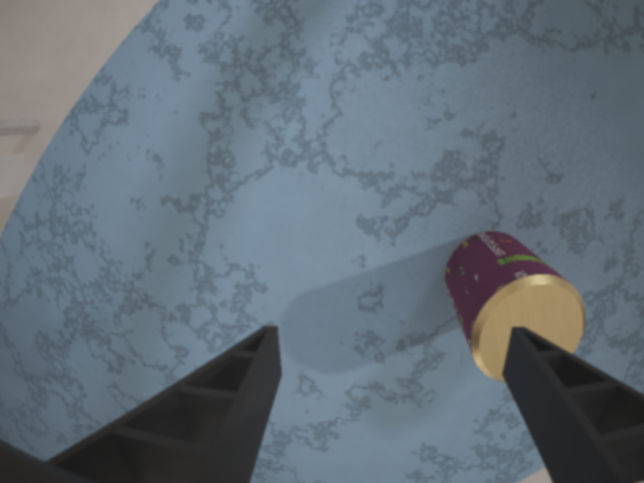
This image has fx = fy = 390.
[INFO] TCP lateral offset to the can: Right 69 mm.
[INFO] fingertip advance needed to reach the surface at (425, 211): 202 mm.
[INFO] required fingertip move to reach the surface at (530, 60): Right 123 mm, up 121 mm and forward 202 mm.
[INFO] end effector approach distance the can: 90 mm.
[INFO] the surface at (394, 468) forward offset from the jaw tips along the gripper's pointing direction: 197 mm.
